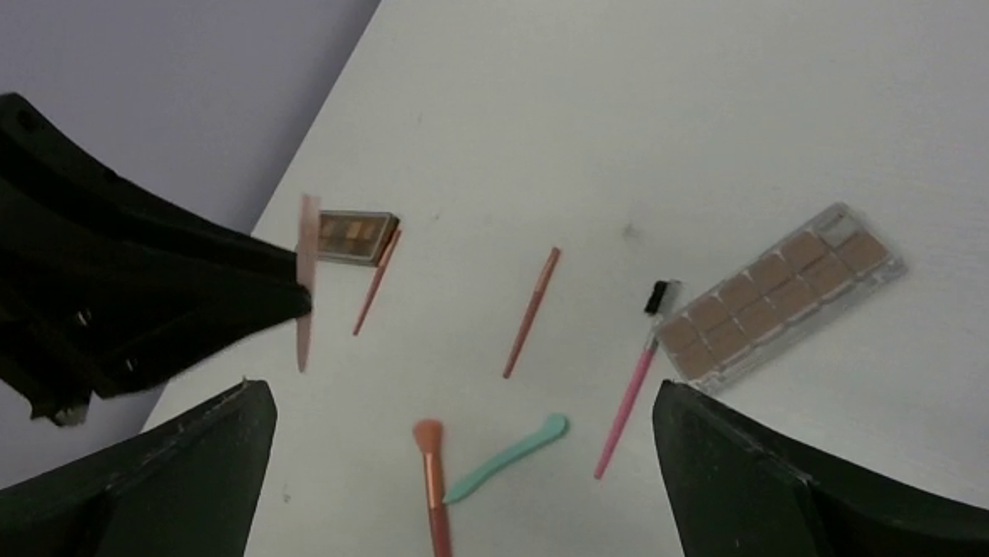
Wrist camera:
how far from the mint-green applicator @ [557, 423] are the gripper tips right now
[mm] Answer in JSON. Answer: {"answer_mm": 292}
